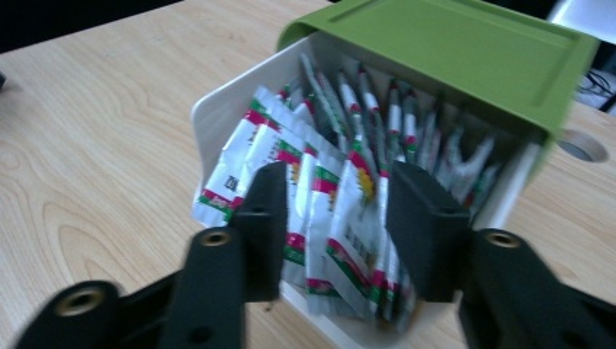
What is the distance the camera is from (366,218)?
15.5 cm

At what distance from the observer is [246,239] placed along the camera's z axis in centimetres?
7.4

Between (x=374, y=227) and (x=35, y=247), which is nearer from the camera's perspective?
(x=374, y=227)

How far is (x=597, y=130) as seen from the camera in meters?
0.346

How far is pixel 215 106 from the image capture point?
164 millimetres

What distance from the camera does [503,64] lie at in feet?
0.548

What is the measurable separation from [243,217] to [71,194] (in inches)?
9.64

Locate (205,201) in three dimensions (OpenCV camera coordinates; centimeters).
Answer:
(-5.2, 1.4, 16.0)

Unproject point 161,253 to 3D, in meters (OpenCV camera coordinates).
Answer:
(-0.102, 0.056, 0.220)

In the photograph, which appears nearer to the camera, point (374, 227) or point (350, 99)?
point (374, 227)

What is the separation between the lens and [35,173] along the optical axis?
260mm

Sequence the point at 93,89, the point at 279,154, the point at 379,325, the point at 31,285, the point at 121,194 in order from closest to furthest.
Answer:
the point at 379,325
the point at 279,154
the point at 31,285
the point at 121,194
the point at 93,89

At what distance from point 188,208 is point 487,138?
0.209 metres

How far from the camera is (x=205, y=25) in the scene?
1.465ft

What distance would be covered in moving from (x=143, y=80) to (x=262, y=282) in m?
0.349

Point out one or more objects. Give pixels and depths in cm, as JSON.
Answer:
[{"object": "box wall", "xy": [225, 102], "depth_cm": 16.8}, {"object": "lid", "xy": [452, 50], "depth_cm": 17.4}]

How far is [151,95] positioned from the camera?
335mm

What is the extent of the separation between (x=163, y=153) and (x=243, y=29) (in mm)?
248
